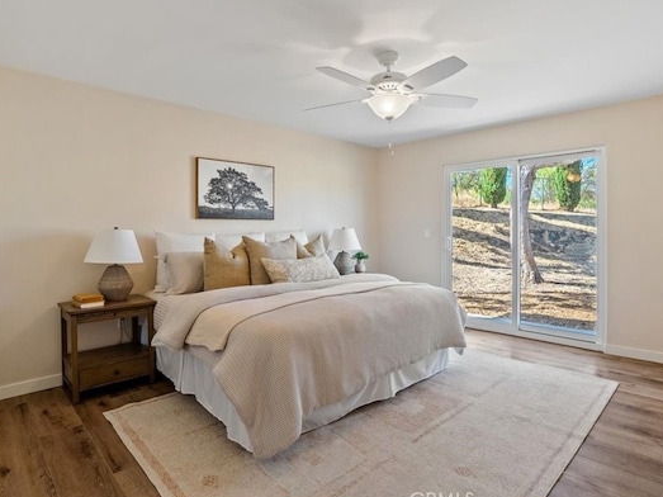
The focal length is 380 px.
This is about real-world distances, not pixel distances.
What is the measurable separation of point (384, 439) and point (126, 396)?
1928mm

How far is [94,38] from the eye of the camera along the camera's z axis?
94.6 inches

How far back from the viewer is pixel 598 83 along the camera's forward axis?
309 cm

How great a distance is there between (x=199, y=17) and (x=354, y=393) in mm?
2458

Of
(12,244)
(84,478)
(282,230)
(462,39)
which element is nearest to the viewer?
(84,478)

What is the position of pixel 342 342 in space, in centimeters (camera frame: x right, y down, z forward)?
(7, 58, 235)

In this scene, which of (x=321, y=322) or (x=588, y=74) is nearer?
(x=321, y=322)

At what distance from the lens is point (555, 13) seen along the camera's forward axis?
6.85 ft

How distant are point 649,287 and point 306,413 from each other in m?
3.45

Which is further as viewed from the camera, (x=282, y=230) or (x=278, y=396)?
(x=282, y=230)

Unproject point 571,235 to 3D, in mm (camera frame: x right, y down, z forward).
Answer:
(2563, -145, 4033)

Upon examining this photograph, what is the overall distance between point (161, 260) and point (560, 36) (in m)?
3.44

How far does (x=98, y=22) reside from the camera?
2.21m

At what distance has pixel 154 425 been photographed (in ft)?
7.90

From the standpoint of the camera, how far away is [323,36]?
7.65 feet

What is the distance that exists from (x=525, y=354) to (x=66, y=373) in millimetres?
4021

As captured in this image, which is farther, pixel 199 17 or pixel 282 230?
pixel 282 230

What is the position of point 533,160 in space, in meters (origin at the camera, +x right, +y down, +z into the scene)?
(2.28, -1.00, 4.25)

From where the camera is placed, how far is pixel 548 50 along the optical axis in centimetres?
252

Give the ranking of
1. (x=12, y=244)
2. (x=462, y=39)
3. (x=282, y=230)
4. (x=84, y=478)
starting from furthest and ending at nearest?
(x=282, y=230)
(x=12, y=244)
(x=462, y=39)
(x=84, y=478)

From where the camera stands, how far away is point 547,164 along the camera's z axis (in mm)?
4177

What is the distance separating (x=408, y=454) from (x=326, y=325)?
0.83 meters

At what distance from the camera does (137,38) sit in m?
2.40
